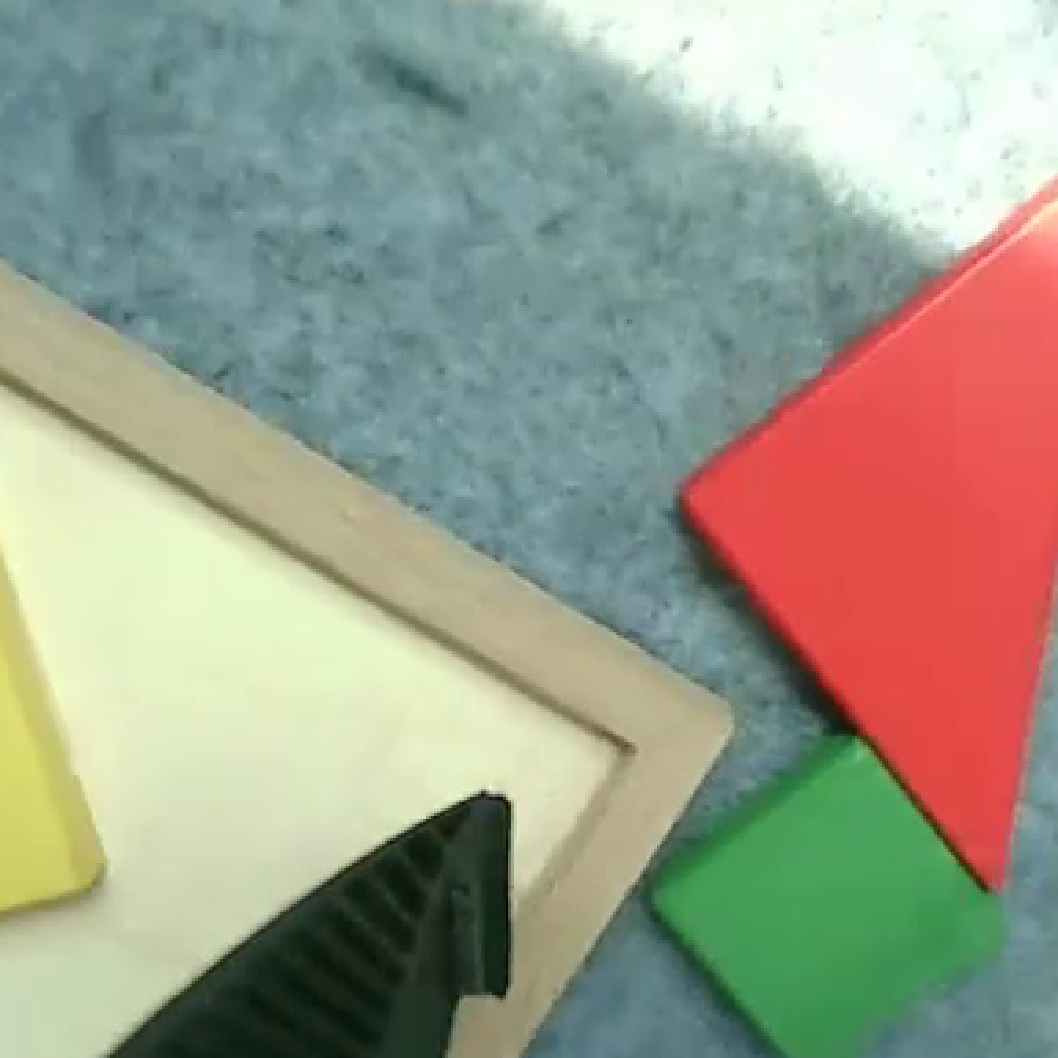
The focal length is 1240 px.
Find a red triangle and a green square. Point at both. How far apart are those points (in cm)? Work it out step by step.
Red triangle: pixel (927, 487), depth ≈ 15.4 cm
Green square: pixel (828, 905), depth ≈ 16.5 cm
Offset in the image plane ≈ 5.5 cm
Depth offset = 16.5 - 15.4 = 1.1 cm
Straight-line distance = √(offset in the image plane² + depth offset²) = √(5.5² + 1.1²) = 5.6 cm
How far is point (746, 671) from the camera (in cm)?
17.0
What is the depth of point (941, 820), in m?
0.16
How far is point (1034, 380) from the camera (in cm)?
15.1
